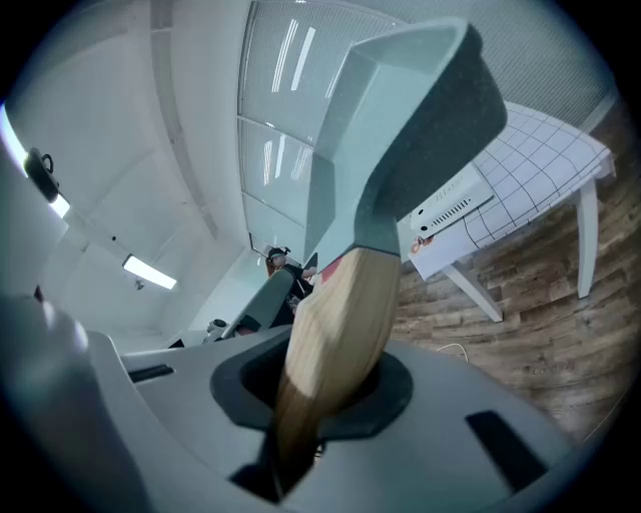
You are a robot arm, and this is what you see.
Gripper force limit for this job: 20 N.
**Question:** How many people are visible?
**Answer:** One person is visible in the background.

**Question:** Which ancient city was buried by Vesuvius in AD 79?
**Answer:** Pompeii

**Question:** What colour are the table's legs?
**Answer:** White

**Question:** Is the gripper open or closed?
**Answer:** The gripper is closed around a wooden handle.

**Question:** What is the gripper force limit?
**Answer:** 20 N

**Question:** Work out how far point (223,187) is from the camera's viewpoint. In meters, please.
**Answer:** Roughly 2.1 m

